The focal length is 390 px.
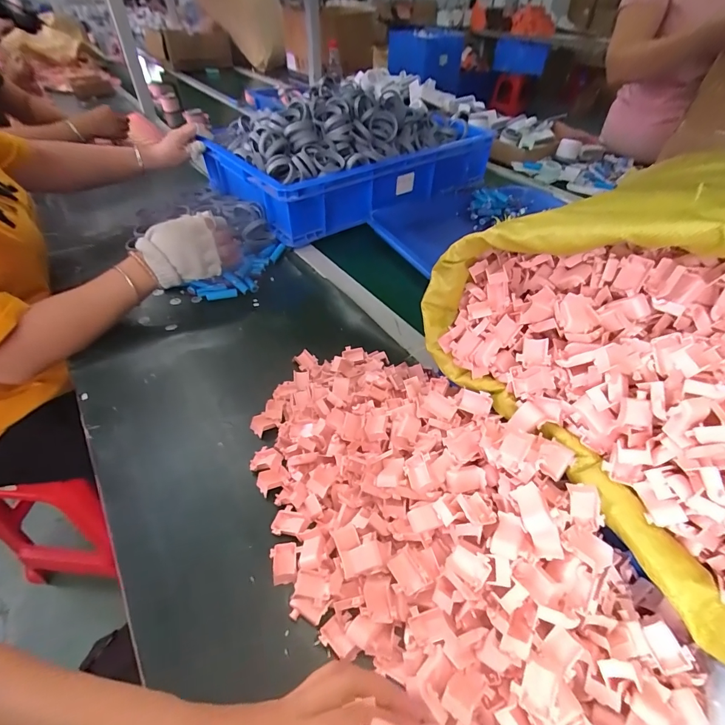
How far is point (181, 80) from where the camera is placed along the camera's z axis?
2.17m

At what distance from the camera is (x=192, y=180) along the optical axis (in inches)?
37.01

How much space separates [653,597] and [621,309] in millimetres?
228

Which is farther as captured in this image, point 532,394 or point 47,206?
point 47,206

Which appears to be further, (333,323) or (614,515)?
(333,323)

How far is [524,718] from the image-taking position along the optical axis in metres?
0.26

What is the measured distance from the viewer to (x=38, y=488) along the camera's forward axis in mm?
776

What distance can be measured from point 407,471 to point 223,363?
1.029 feet

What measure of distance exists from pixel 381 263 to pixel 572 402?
1.647ft

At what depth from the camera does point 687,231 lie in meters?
0.26

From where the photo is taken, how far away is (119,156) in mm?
855

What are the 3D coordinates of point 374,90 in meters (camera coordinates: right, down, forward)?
(0.046, -1.015, 1.457)

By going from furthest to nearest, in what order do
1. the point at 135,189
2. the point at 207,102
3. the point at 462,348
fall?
the point at 207,102
the point at 135,189
the point at 462,348

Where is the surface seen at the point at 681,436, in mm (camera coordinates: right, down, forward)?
(223, 52, 273)

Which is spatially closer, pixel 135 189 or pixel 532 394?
pixel 532 394

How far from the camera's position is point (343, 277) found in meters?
0.71

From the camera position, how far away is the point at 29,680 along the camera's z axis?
25.7 cm

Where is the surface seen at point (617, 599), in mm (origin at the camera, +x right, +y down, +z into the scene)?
(193, 180, 296)

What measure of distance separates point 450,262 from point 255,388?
0.29 metres

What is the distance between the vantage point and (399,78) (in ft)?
4.62

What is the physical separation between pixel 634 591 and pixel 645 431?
13.0 cm

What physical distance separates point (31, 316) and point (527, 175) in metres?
1.15

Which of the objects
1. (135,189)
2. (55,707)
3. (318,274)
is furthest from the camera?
(135,189)
